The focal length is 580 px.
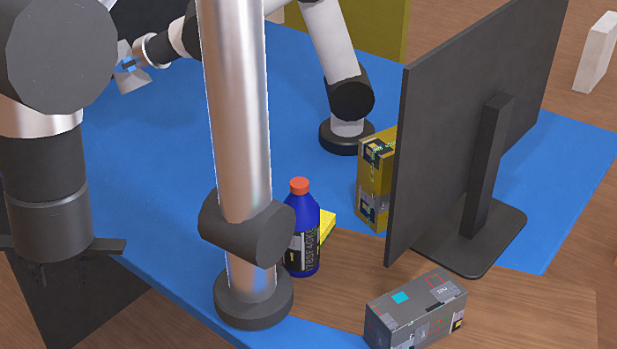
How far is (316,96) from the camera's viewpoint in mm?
1471

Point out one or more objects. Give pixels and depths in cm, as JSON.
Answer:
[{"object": "monitor", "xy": [471, 130], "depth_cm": 89.3}, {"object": "bottle", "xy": [306, 232], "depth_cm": 92.0}, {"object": "box", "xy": [413, 315], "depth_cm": 81.3}]

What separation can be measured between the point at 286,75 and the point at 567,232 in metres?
0.817

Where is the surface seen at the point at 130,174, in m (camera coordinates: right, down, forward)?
(-0.373, -0.001, 1.216)

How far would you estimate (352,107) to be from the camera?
3.925 ft

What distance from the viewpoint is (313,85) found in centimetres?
151.5

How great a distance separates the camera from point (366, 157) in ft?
3.299

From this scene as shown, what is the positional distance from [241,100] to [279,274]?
0.361 metres

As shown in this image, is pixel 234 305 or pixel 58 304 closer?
pixel 234 305

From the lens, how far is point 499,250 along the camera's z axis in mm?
1017

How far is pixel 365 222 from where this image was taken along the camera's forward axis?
3.564 feet

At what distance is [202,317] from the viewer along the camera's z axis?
933mm

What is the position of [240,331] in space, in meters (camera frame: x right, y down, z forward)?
(-0.105, 0.241, 0.896)

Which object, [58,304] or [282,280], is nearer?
[282,280]

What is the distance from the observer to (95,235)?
1068 millimetres

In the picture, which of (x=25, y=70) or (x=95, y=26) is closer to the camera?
(x=25, y=70)

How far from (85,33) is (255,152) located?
319 mm

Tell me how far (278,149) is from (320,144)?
0.095 metres
